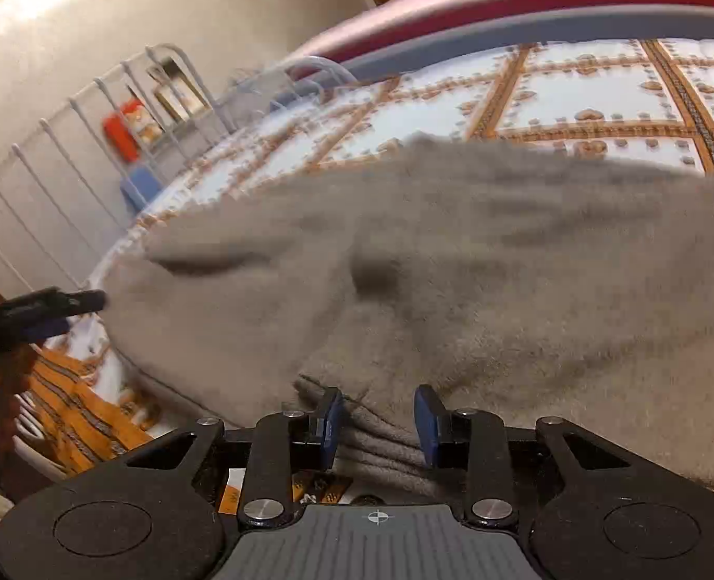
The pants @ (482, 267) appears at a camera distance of 165 mm.
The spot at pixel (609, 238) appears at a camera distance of 147 mm.
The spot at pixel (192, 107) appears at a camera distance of 2212 mm.
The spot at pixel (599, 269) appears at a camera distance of 140 mm.
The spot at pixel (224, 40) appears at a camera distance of 2330 mm.
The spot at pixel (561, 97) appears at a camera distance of 296 mm.
